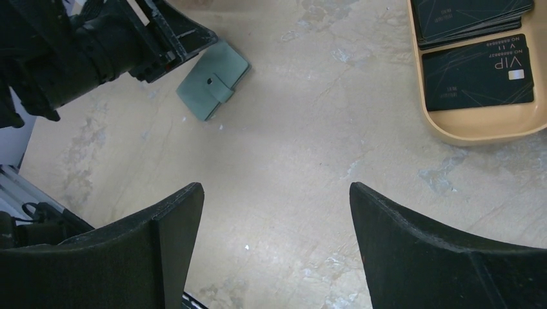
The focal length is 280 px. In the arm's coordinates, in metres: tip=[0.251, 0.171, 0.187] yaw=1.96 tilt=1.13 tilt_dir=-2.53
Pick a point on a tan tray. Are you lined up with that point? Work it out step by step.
Tan tray: at (479, 125)
Going straight down, the gripper lands at: (346, 199)
Error right in the image ≈ 0.129 m
Error up in the image ≈ 0.067 m
Image right, in the arm's axes = (cos(yaw), sin(yaw)) = (cos(1.96), sin(1.96)) = (-0.379, 0.925)
Image up, in the arm's axes = (-sin(yaw), cos(yaw)) = (-0.925, -0.379)
Move = error right · image right + error up · image up = 0.129 · (-0.379, 0.925) + 0.067 · (-0.925, -0.379) = (-0.111, 0.094) m
New position = tip + move = (0.251, 0.171) + (-0.111, 0.094) = (0.140, 0.265) m
Distance to move = √((-0.111)² + 0.094²) = 0.145 m
Lined up (within 0.02 m)? 0.145 ≥ 0.02, so no
